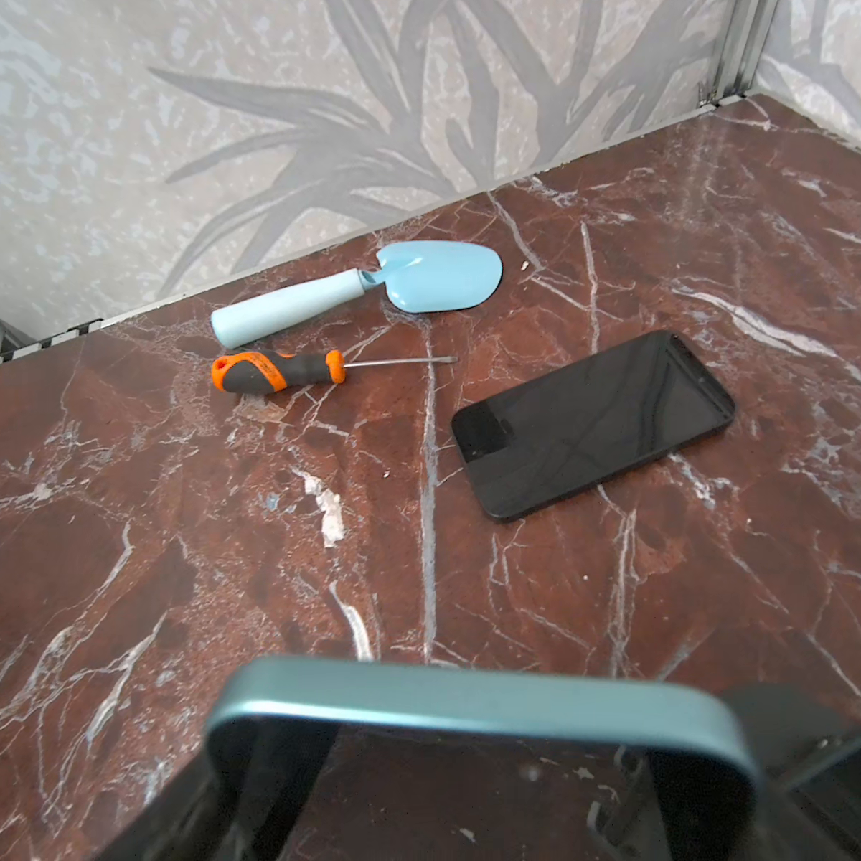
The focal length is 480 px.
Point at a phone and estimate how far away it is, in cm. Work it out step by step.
Pixel: (593, 420)
Endpoints: (467, 472), (708, 371)
Size in the image = sqrt((708 - 467)^2 + (472 - 371)^2) = 261 px
Physical size ≈ 14.6 cm
Distance from the camera = focal length * physical size / size in the image = 480 * 14.6 / 261 = 26.9 cm
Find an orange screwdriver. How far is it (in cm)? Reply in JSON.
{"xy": [249, 372], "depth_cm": 29.5}
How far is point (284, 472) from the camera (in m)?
0.279
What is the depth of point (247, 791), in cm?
7.6
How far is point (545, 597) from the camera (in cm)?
22.6
